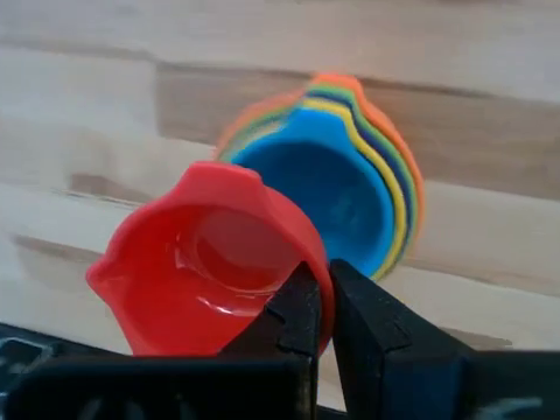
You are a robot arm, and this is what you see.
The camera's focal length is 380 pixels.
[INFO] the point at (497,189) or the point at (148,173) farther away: the point at (148,173)
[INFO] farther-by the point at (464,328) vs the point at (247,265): 92 mm
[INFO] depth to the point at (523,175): 176 mm
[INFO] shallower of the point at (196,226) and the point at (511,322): the point at (196,226)
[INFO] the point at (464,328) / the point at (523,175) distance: 97 mm
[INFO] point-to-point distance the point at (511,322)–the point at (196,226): 190 mm
